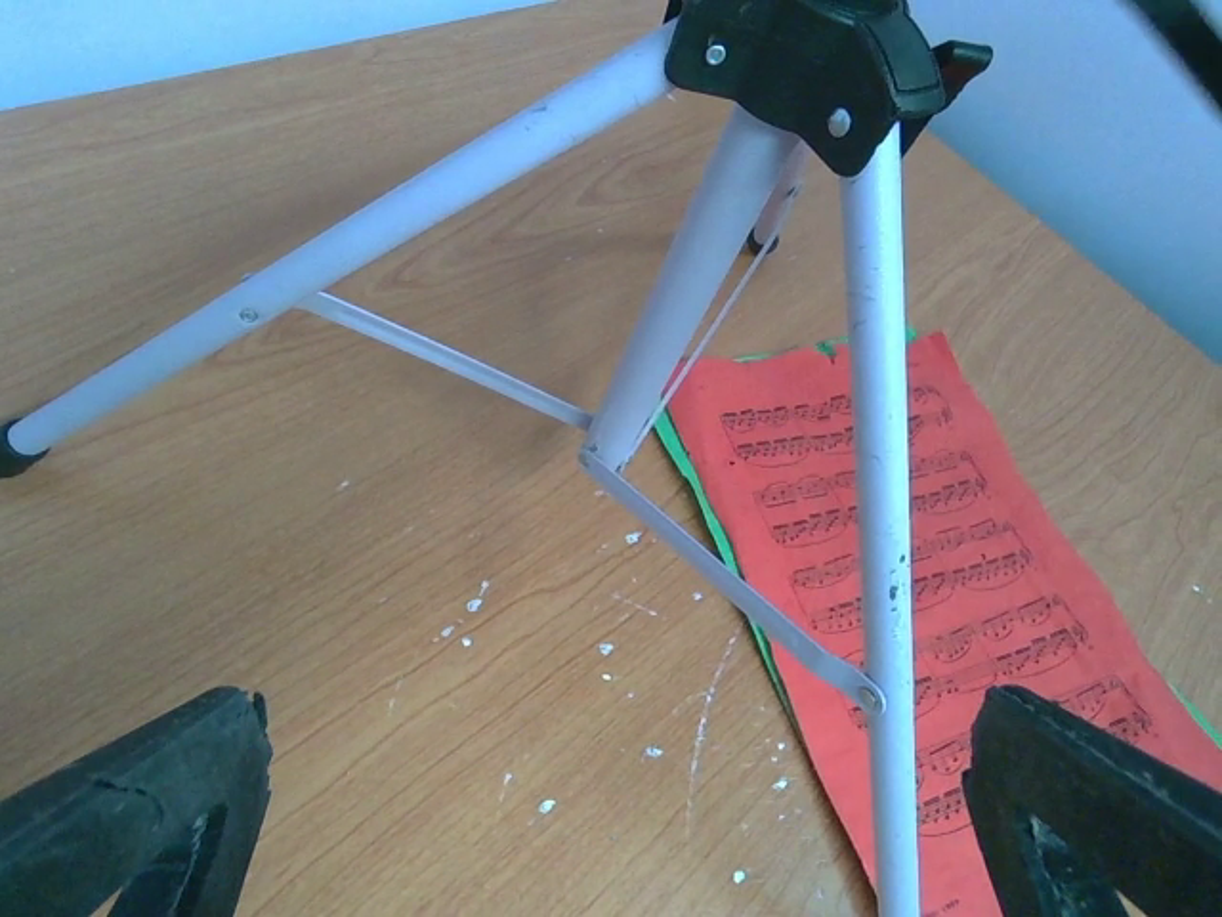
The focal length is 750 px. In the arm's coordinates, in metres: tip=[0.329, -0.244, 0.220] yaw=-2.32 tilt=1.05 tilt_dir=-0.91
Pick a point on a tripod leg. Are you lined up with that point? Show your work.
Tripod leg: pixel (871, 199)
Going straight down, the gripper lands at: (458, 881)
Error right in the image ≈ 0.057 m
Error up in the image ≈ 0.115 m
Image right, in the arm's axes = (cos(yaw), sin(yaw)) = (cos(-2.32), sin(-2.32)) = (-0.681, -0.732)
Image up, in the arm's axes = (-sin(yaw), cos(yaw)) = (0.732, -0.681)
Move = error right · image right + error up · image up = 0.057 · (-0.681, -0.732) + 0.115 · (0.732, -0.681) = (0.045, -0.120) m
New position = tip + move = (0.329, -0.244) + (0.045, -0.120) = (0.374, -0.364) m
Distance to move = √(0.045² + (-0.120)²) = 0.128 m
Lined up (within 0.02 m)? 0.128 ≥ 0.02, so no
